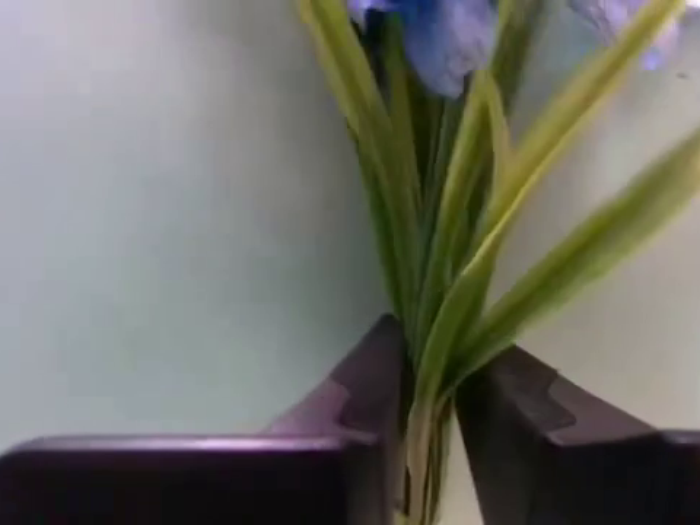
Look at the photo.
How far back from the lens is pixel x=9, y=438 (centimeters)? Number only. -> 11.5
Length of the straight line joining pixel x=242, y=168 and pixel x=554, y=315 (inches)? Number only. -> 3.1
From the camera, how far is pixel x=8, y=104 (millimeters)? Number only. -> 103
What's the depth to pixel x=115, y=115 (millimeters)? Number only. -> 104
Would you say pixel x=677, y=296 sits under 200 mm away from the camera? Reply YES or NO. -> YES
